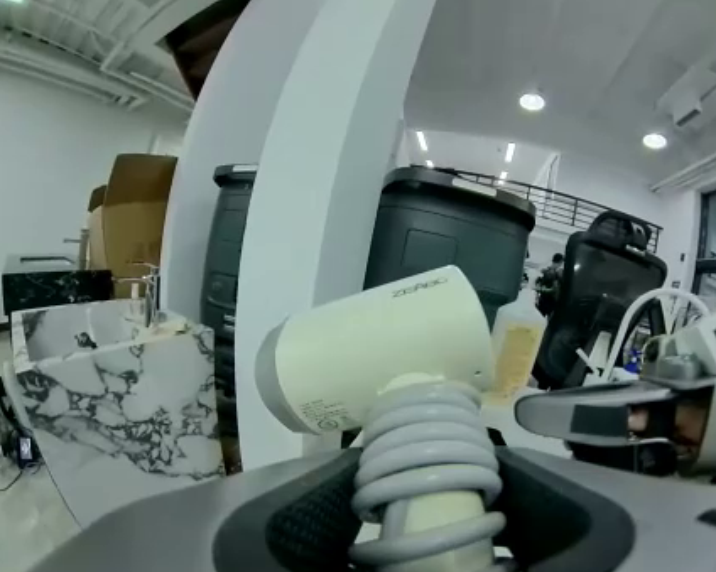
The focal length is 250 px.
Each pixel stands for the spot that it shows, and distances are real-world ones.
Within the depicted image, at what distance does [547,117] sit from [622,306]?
590.8 cm

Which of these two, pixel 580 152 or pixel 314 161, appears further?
pixel 580 152

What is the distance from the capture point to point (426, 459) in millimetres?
74

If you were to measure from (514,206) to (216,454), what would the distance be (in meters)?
1.169

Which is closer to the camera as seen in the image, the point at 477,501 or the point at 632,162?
the point at 477,501

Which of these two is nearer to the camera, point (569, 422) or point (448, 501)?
point (448, 501)

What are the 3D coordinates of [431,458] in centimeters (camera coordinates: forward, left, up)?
(7.3, -2.3, -6.0)

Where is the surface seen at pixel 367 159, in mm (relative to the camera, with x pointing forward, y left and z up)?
(594, -12, 301)

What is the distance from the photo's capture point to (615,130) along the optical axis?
3.330 meters

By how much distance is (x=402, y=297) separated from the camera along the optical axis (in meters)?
0.120

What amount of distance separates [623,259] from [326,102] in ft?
3.756

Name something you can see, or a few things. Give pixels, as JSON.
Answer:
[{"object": "grey cord", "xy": [424, 486]}]

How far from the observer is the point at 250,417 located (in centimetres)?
60.8

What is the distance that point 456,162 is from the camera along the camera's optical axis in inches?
230.73

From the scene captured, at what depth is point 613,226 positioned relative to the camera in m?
0.702

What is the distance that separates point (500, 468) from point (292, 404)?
0.333 ft

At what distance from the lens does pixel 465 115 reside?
5.122 m

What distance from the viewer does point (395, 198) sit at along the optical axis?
77.1 centimetres
